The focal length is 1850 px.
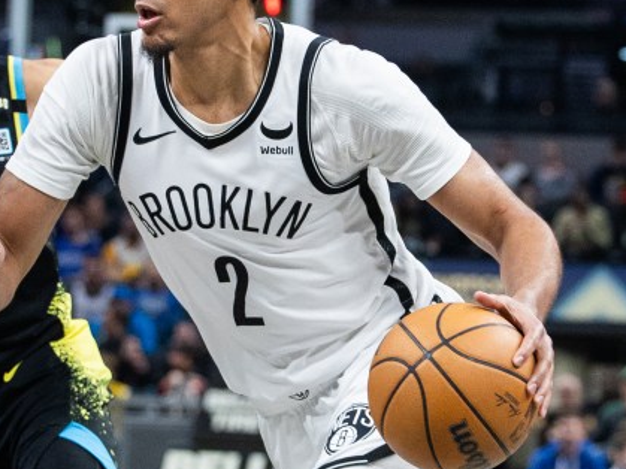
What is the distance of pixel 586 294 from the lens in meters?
18.8

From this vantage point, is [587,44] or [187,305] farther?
[587,44]

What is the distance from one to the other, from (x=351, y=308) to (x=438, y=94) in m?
18.3

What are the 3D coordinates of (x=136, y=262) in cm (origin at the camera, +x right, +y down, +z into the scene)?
(-174, 27, 1814)

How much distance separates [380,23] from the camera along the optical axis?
25253 millimetres

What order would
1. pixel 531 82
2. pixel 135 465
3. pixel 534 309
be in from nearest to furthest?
pixel 534 309 → pixel 135 465 → pixel 531 82

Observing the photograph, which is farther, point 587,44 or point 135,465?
point 587,44

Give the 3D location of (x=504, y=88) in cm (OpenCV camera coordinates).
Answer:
(241, -184, 2335)

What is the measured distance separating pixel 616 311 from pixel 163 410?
5536 millimetres

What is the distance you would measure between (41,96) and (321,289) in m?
0.95

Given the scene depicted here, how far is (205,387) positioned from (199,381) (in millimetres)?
312

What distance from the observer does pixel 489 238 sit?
15.3 ft

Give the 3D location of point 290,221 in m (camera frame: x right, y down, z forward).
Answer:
(-0.06, -0.03, 4.70)

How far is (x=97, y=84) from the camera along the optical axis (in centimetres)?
473

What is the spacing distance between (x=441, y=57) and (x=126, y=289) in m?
8.63

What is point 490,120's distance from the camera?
22.5 metres

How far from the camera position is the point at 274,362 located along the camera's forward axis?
4855 mm

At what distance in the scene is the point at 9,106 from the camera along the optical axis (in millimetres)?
5505

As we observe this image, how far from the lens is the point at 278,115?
184 inches

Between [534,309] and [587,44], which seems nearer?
[534,309]

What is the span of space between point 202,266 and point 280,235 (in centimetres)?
23

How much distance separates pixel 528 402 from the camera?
427cm

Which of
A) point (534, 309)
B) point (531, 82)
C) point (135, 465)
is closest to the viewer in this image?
point (534, 309)
